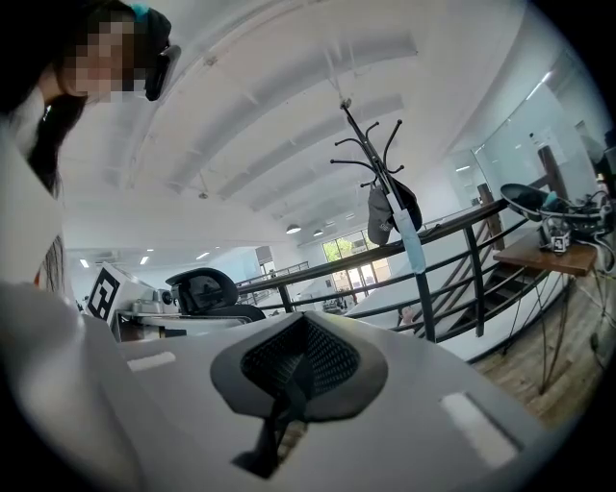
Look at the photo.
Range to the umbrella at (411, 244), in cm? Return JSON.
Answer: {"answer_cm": 48.7}
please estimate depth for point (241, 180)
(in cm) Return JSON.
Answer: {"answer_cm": 340.5}
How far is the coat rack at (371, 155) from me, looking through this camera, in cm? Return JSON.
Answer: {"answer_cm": 59.8}
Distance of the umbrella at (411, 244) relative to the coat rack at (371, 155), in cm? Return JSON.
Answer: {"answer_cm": 44.6}
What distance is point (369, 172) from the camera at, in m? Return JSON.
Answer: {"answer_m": 4.348}
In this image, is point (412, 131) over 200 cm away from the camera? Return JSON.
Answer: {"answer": true}
